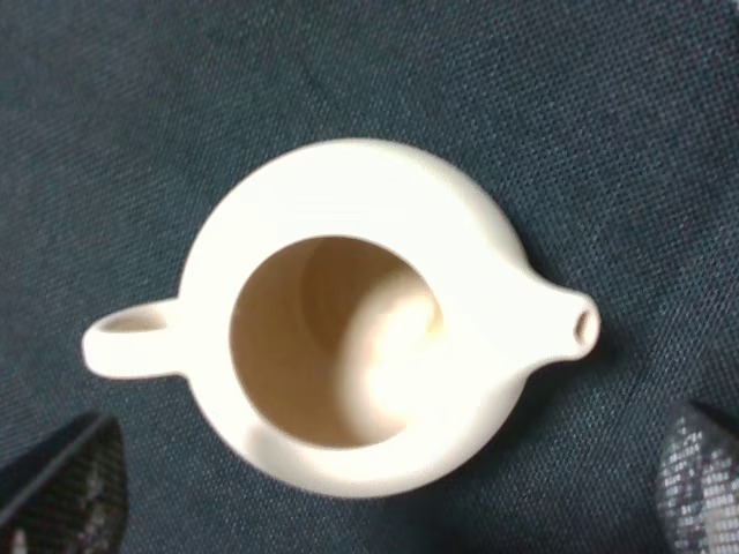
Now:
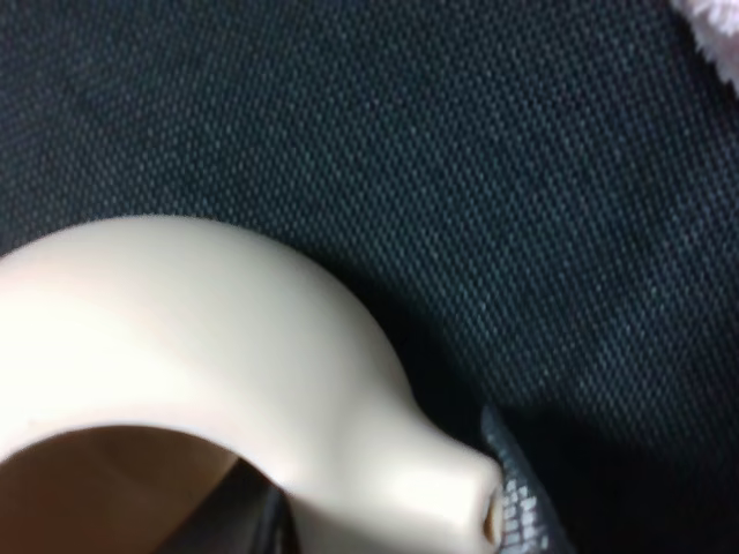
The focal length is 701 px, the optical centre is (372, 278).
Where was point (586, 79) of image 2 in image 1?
[677, 71]
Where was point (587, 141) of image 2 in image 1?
[677, 116]
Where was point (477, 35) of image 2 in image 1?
[602, 40]
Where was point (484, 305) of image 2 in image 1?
[595, 236]
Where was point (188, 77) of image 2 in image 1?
[393, 65]
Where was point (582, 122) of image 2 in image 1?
[674, 102]
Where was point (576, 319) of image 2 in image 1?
[664, 247]
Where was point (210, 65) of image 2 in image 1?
[409, 56]
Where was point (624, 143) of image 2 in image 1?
[703, 118]
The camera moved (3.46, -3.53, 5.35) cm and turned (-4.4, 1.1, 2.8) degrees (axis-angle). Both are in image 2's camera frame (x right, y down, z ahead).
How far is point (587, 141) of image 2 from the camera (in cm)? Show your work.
Same point in image 1: (677, 116)
Lens distortion: small
Corrected for the turn = (677, 116) rotated by (4.4, -1.1, -2.8) degrees = (658, 45)
Disparity in y = 45 - 141 = -96 px
Pixels from centre = 45 - 278 = -233 px
Depth = (focal length * move down - pixels from centre * move ahead) / disparity = (701 * (-3.53) - (-233) * 5.35) / (-96) = (-2474.53 - (-1246.55)) / (-96) = -1227.98 / (-96) = 12.8 cm
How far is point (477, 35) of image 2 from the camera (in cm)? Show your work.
Same point in image 1: (602, 40)
Lens distortion: small
Corrected for the turn = (602, 40) rotated by (4.4, -1.1, -2.8) degrees = (580, -31)
Disparity in x = 580 - 477 = 103 px
Pixels from centre = 580 - 372 = 208 px
Depth = (focal length * move right - pixels from centre * move ahead) / disparity = (701 * 3.46 - 208 * 5.35) / 103 = (2425.46 - 1112.8) / 103 = 1312.66 / 103 = 12.7 cm
